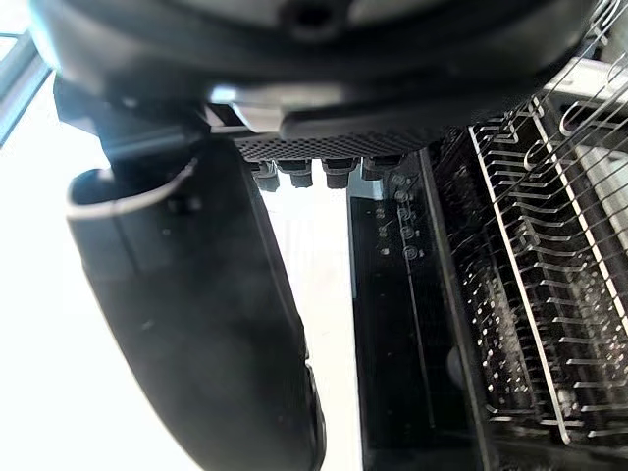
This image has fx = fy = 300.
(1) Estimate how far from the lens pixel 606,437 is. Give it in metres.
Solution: 0.26
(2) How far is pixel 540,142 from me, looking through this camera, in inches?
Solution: 17
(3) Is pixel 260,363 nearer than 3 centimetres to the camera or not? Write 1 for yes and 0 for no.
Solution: 0
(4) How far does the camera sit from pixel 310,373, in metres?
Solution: 0.07
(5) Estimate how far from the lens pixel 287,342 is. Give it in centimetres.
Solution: 6
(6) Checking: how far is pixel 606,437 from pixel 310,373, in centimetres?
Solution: 36
